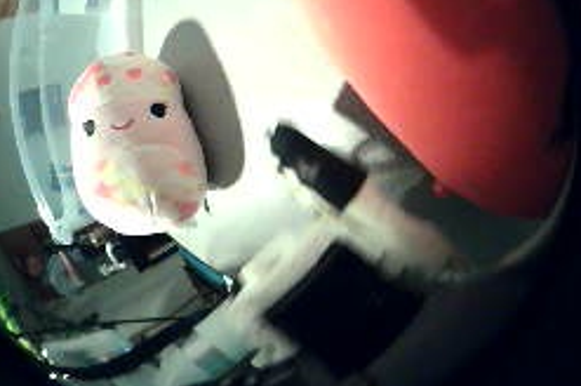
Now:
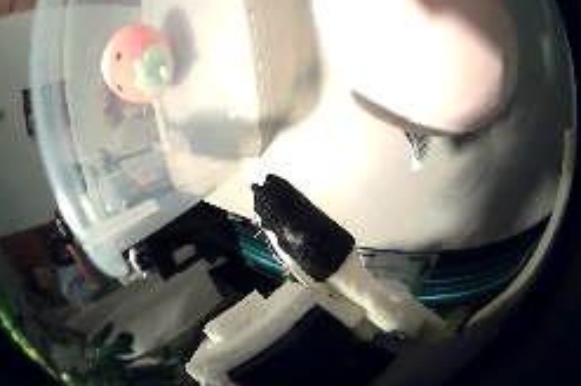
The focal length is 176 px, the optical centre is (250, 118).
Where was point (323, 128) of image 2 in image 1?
hidden
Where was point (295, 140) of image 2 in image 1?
hidden
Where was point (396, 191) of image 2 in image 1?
[206, 236]
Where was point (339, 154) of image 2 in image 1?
hidden
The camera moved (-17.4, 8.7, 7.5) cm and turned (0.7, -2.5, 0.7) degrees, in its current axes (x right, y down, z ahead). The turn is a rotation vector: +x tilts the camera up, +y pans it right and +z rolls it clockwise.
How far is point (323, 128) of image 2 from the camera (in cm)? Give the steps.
Same point in image 1: hidden, so can't triangulate
Depth by eye ≈ 15.6 cm
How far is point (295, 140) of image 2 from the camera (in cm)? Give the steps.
Same point in image 1: hidden, so can't triangulate
Depth by eye ≈ 17.7 cm
